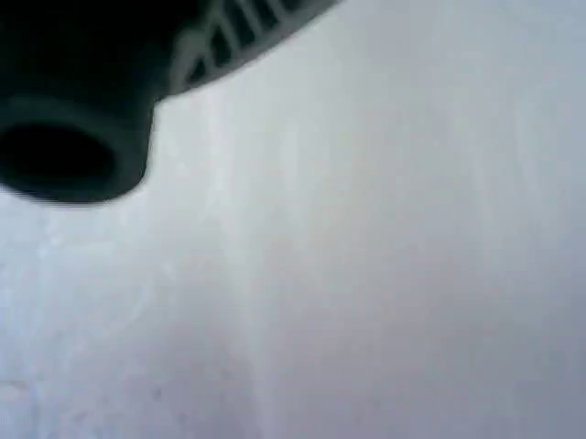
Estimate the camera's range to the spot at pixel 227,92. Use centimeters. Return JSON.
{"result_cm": 21.6}

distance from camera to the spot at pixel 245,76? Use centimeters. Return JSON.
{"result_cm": 21.3}

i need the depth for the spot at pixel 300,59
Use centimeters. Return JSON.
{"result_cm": 20.9}

